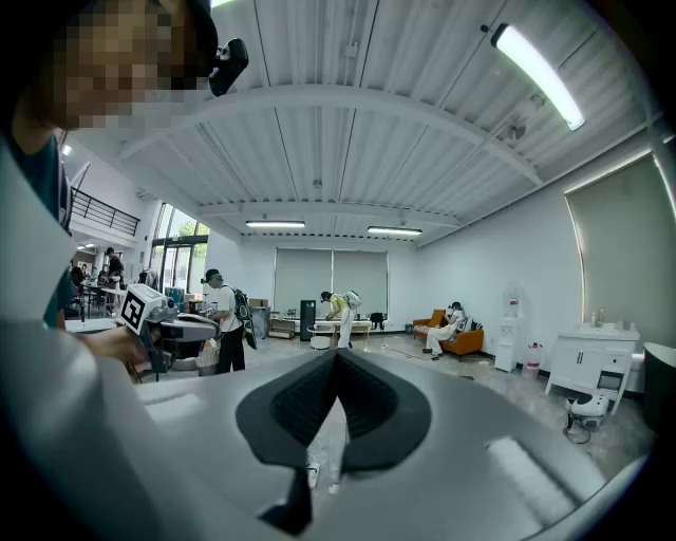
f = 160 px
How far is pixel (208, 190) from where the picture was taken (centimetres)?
216.3 centimetres

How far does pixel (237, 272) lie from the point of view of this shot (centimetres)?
450.7 centimetres

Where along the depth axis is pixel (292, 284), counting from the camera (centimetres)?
470.7 centimetres

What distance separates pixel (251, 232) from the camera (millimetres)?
4412 millimetres

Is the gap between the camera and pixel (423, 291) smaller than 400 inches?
yes

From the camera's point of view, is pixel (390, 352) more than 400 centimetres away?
no

